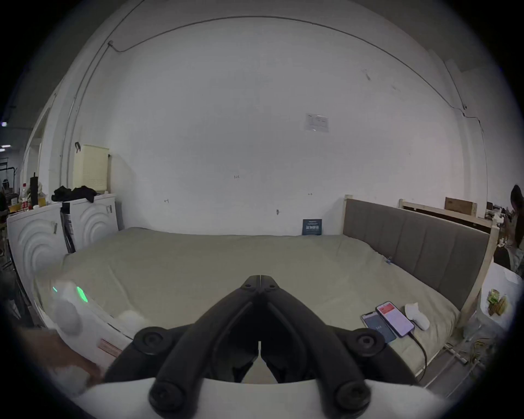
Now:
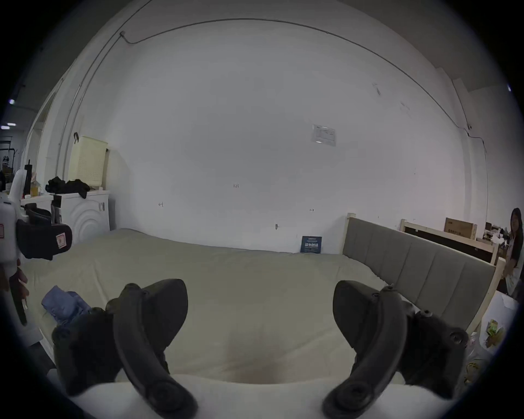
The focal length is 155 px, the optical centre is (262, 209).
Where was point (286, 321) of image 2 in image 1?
[290, 292]
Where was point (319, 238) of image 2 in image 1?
[319, 220]
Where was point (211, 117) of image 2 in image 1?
[207, 114]
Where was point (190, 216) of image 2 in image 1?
[195, 209]
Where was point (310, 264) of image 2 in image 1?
[312, 244]
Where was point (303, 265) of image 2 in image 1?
[305, 245]
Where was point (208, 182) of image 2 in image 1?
[209, 175]
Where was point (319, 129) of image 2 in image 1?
[312, 117]
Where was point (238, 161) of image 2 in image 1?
[237, 154]
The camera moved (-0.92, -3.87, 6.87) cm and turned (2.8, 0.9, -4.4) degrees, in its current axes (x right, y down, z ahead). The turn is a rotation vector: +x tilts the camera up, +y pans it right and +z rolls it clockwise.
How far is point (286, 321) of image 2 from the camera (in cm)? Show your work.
Same point in image 1: (290, 292)
Lens distortion: too large to triangulate
Depth by eye ~ 43.7 cm
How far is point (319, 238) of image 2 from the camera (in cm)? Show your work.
Same point in image 1: (319, 220)
Lens distortion: small
Corrected for the turn = (319, 220) rotated by (-2.8, -0.9, 4.4) degrees = (315, 232)
Parallax in y = 232 - 238 = -6 px, too small to triangulate
Depth by eye ~ 120.9 cm
